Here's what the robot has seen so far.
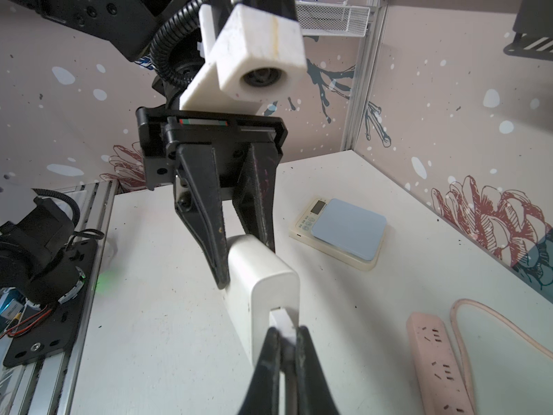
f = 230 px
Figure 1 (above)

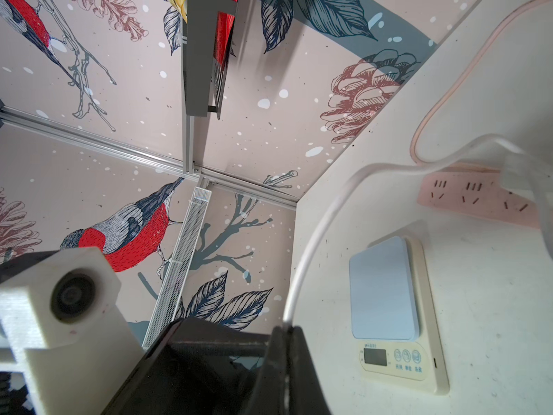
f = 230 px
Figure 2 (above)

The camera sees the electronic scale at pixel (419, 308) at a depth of 28.7 centimeters.
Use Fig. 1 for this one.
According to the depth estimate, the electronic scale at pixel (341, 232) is 45.5 centimeters from the camera.
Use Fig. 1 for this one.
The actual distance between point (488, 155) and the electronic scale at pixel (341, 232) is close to 35.1 centimeters.
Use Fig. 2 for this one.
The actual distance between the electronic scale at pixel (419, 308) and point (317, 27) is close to 48.2 centimeters.
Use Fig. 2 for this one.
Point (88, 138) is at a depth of 75.3 centimeters.
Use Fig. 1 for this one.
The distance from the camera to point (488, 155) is 47.1 centimeters.
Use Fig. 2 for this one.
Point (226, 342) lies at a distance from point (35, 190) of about 86.0 centimeters.
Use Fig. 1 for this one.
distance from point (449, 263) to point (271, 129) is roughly 45.7 centimeters
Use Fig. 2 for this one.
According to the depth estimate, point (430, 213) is 32.3 centimeters from the camera.
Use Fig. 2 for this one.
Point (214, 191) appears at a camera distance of 87.8 centimeters.
